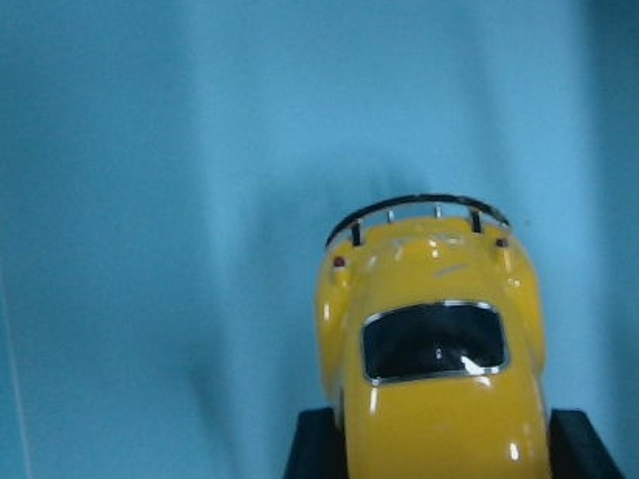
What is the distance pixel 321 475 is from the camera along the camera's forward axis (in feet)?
0.435

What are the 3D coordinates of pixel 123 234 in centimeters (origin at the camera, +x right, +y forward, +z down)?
(-5.0, 19.2, -0.1)

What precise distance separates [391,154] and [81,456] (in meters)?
0.117

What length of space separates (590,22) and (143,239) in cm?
12.5

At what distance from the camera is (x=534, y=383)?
0.131 m

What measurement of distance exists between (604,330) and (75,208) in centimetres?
13.9

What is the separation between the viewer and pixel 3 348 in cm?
20.3

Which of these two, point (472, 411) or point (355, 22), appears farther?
point (355, 22)

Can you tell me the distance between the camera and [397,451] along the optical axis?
126mm

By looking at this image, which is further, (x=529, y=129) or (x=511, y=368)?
(x=529, y=129)

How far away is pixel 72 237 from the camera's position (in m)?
0.195

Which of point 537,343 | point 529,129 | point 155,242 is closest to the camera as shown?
point 537,343

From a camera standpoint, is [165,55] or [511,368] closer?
[511,368]

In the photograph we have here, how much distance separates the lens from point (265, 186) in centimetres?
18.4

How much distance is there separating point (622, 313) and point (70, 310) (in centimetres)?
14.3

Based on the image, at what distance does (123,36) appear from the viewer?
18.3 centimetres

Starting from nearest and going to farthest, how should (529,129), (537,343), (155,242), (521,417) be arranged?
(521,417)
(537,343)
(529,129)
(155,242)

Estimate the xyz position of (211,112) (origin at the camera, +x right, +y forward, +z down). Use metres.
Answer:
(-0.027, 0.182, -0.032)

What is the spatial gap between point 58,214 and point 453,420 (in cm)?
12.0

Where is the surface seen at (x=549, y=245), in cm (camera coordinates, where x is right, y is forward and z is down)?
(5.7, 17.4, 0.2)

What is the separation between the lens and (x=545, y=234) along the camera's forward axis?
17.4 cm

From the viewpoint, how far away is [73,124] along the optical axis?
189 mm

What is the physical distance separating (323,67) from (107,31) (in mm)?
55
